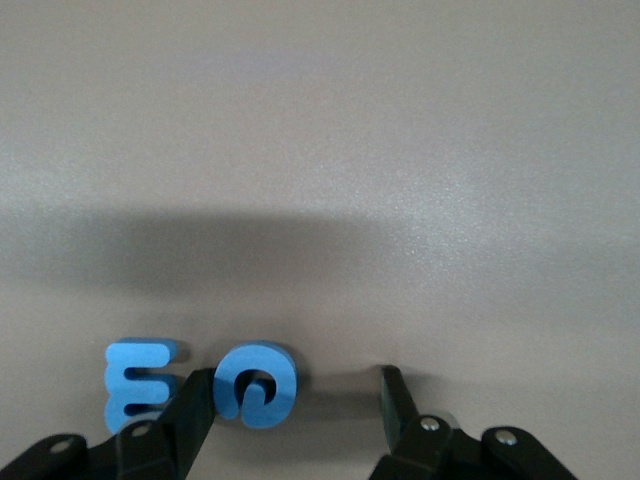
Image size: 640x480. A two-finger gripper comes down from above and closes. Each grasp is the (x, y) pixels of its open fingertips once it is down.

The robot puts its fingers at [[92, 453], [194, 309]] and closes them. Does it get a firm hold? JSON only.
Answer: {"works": true}

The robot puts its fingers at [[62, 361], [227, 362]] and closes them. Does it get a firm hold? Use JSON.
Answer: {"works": false, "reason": "blocked"}

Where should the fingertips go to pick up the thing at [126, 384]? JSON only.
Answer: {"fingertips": [[85, 379], [205, 382]]}

